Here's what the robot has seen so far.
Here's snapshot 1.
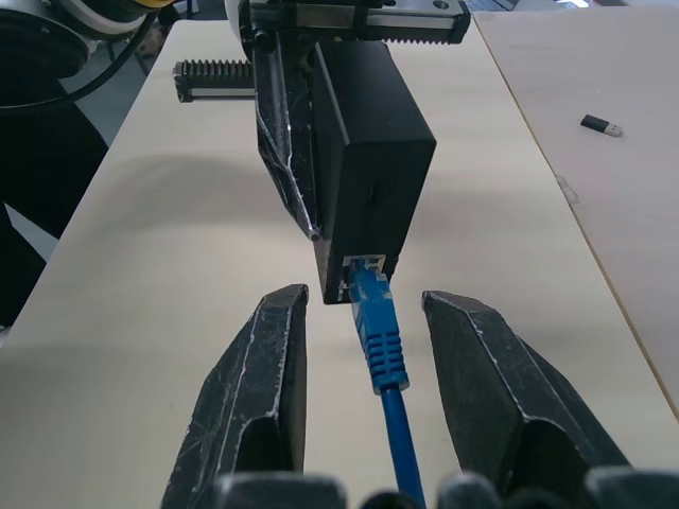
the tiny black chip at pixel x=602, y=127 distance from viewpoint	37.5 cm
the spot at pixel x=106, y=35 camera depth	25.2 cm
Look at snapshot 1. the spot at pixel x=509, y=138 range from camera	36.9 cm
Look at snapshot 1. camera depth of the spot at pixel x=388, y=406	8.8 cm
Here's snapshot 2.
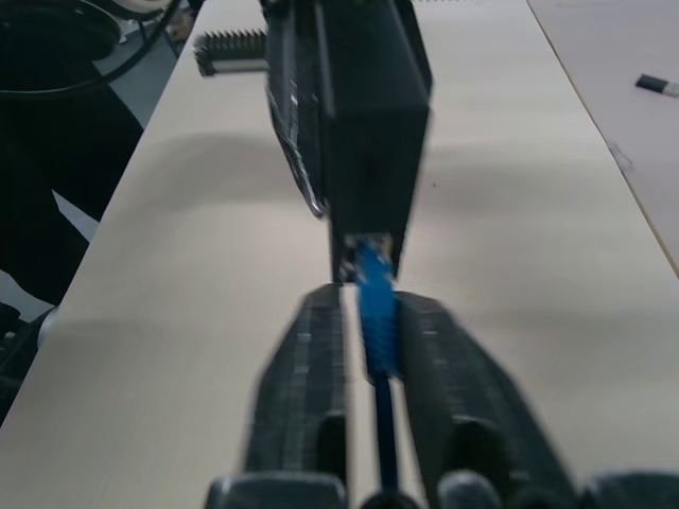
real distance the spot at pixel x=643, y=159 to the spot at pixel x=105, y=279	37.8 cm
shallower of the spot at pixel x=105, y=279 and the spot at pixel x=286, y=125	the spot at pixel x=286, y=125
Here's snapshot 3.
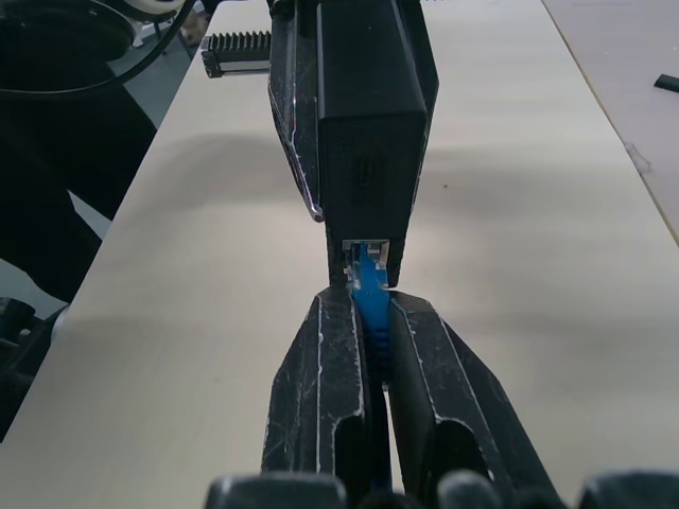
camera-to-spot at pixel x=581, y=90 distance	34.7 cm
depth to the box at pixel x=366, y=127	7.1 cm
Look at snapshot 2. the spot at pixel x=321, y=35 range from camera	7.8 cm
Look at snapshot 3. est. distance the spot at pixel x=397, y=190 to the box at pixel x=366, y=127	1.5 cm
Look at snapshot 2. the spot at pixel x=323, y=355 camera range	7.0 cm
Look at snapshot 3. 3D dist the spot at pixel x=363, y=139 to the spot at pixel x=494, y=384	4.5 cm
